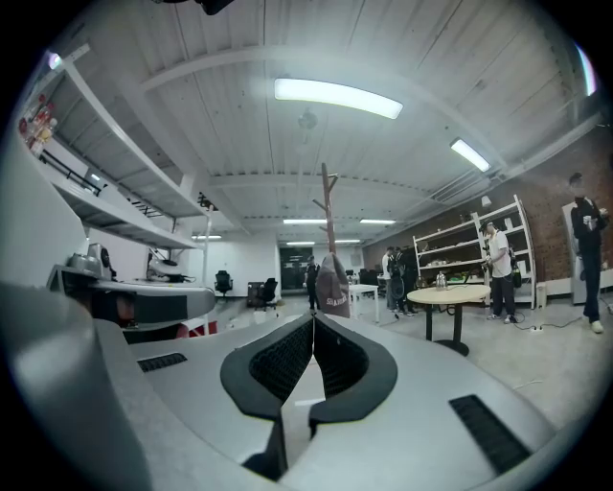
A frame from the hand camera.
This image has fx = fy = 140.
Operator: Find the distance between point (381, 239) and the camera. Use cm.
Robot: 467.9 cm
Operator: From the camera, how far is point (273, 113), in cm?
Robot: 125.7 cm
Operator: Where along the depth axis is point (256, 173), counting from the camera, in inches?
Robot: 89.0 in
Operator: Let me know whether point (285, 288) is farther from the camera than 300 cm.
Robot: yes
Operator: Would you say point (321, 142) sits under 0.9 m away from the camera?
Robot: no
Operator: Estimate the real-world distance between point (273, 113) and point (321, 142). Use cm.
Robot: 72.8 cm
